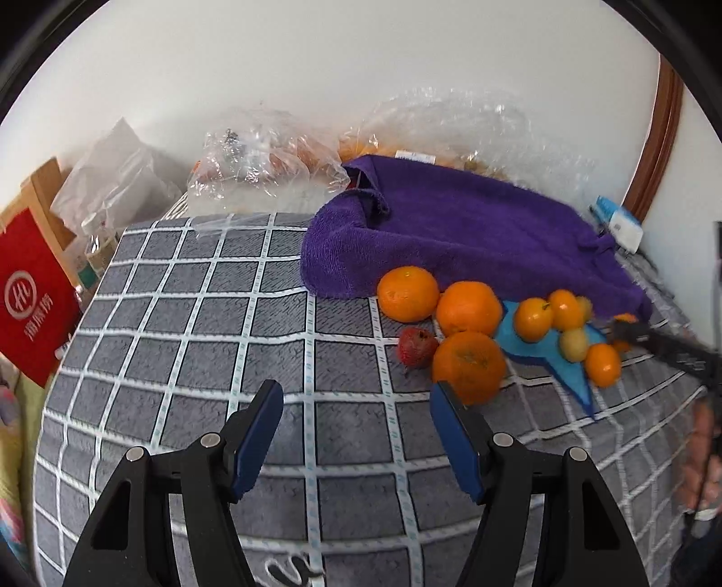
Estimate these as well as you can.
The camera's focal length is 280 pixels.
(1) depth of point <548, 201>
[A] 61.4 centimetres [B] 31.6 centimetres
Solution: B
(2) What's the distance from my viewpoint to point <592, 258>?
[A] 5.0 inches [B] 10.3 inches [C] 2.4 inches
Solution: B
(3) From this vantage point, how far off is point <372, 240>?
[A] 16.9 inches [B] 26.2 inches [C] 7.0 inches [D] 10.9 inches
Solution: C
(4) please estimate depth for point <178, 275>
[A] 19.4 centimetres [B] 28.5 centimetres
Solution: A
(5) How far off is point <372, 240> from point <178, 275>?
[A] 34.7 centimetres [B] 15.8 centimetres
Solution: B
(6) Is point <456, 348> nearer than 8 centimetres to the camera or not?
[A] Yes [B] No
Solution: B
